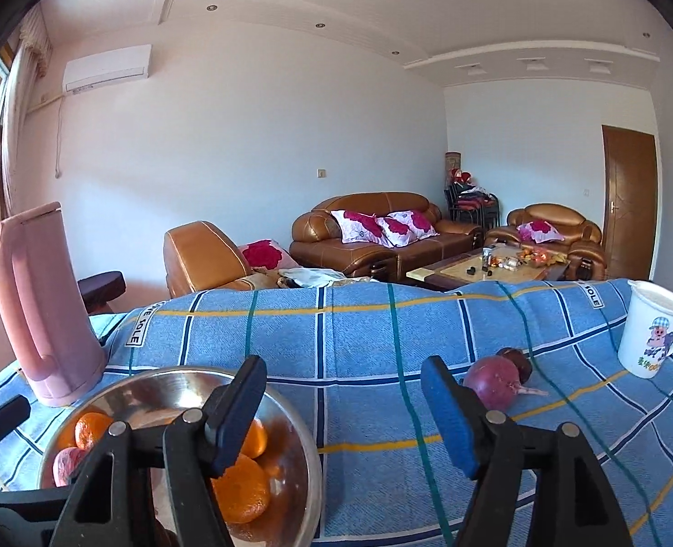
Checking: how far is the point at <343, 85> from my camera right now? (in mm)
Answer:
2712 millimetres.
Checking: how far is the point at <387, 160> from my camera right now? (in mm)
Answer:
3302 millimetres.
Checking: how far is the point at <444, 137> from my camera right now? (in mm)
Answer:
3979 millimetres.
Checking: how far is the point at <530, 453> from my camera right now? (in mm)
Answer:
57 millimetres.
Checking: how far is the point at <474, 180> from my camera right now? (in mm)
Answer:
3853 millimetres.
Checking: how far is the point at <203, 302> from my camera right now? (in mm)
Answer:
315 millimetres.
